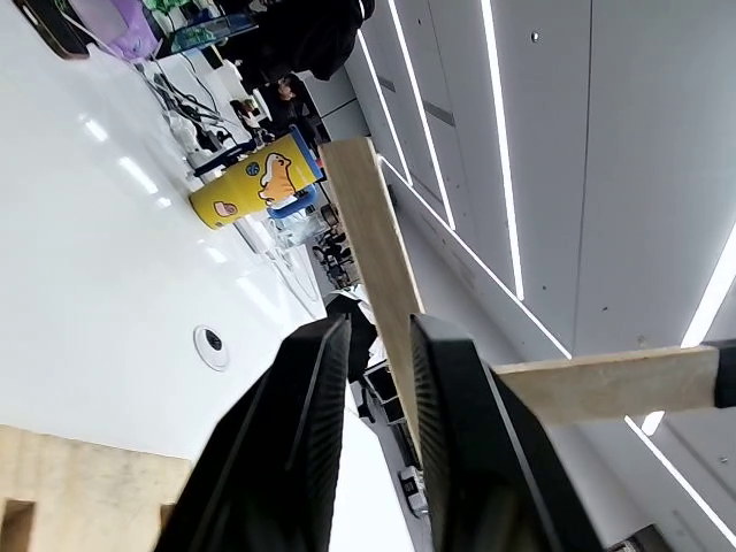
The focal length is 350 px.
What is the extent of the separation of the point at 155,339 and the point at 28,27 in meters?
0.382

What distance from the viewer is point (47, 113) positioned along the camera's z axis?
0.327 m

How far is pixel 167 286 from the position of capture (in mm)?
372

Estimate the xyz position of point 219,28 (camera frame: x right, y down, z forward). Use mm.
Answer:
(-354, -617, 786)

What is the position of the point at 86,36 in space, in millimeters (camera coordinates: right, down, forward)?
(-404, -371, 478)

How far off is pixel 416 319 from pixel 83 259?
1.038ft

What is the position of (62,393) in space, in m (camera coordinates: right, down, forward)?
(-0.190, 0.056, 0.211)

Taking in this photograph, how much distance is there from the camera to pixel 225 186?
54.6 cm

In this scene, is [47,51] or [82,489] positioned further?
[47,51]

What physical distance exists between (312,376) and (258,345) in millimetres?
470

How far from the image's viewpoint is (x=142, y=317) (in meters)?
0.310

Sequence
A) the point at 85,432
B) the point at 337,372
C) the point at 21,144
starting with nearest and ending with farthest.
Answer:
the point at 337,372
the point at 85,432
the point at 21,144

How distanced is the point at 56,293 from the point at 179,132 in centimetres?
52.5

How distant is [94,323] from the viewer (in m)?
0.260

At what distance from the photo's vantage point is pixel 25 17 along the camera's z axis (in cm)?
36.6

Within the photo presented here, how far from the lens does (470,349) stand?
7.1cm

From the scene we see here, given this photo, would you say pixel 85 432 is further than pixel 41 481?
Yes

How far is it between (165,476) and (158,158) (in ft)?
1.578

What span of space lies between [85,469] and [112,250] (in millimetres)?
217

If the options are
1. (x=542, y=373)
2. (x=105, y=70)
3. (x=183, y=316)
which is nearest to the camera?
(x=542, y=373)

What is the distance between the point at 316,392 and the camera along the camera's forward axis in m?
0.064

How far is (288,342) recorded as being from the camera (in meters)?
0.075

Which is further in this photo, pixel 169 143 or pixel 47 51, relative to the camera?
pixel 169 143
